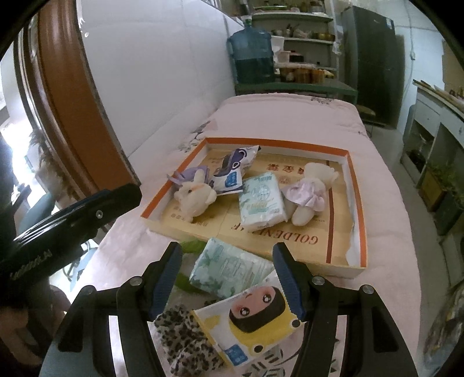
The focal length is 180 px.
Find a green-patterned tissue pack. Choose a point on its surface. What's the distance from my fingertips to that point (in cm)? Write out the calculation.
Where the fingertips would meet: pixel (230, 247), depth: about 12.9 cm
Green-patterned tissue pack: pixel (260, 199), depth: about 22.2 cm
Ahead = object depth - fingertip depth = 22.2 - 12.9 = 9.3 cm
Right of the fingertips: about 3.9 cm
Down from the fingertips: about -3.5 cm
Total distance = sqrt(ahead^2 + right^2 + down^2) = sqrt(9.3^2 + 3.9^2 + (-3.5)^2) = 10.7 cm
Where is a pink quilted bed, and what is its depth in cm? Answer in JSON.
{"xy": [376, 185], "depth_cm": 24.6}
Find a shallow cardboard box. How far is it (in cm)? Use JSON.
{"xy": [355, 185], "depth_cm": 21.9}
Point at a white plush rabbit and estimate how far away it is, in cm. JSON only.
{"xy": [195, 195], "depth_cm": 23.9}
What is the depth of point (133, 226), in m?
0.27
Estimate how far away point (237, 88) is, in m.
0.99
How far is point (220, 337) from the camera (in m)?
0.12
